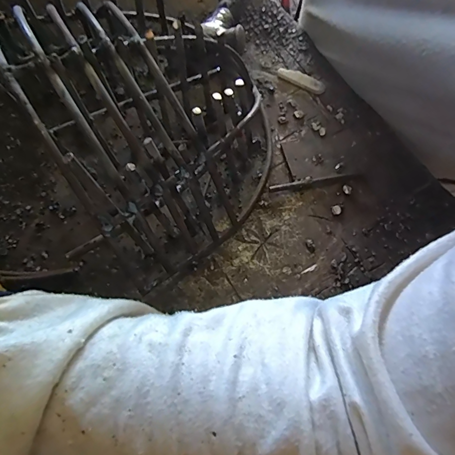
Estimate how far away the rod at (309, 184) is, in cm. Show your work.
Edge pixels: (269, 191), (359, 173)
Real size ≈ 7.8 cm
Apparent size = √((359 - 269)² + (191 - 173)²) = 92 px
Focal length ≈ 360 px
Depth = focal length · real size / apparent size = 360 · 7.8 / 92 = 30.5 cm
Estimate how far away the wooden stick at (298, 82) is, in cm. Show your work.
Edge pixels: (277, 70), (324, 90)
Real size ≈ 5.0 cm
Apparent size = √((324 - 277)² + (90 - 70)²) = 51 px
Depth = focal length · real size / apparent size = 360 · 5.0 / 51 = 35.3 cm
